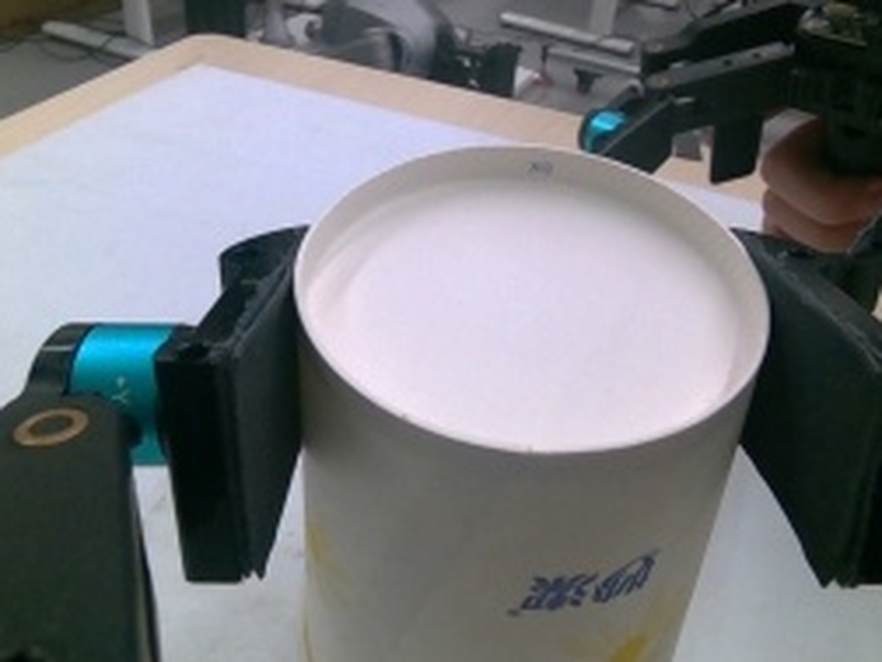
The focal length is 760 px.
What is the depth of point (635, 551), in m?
0.08
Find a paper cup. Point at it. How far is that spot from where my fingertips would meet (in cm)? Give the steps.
Where the fingertips would meet: pixel (518, 318), depth: about 11.2 cm
Paper cup: pixel (533, 302), depth: about 9.3 cm
Forward = object depth - fingertip depth = 9.3 - 11.2 = -1.9 cm
Right of the fingertips: about 0.0 cm
Down from the fingertips: about -0.3 cm
Straight-line distance = sqrt(forward^2 + right^2 + down^2) = sqrt((-1.9)^2 + 0.0^2 + (-0.3)^2) = 1.9 cm
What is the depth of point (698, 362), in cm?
8.7
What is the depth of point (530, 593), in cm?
8.3
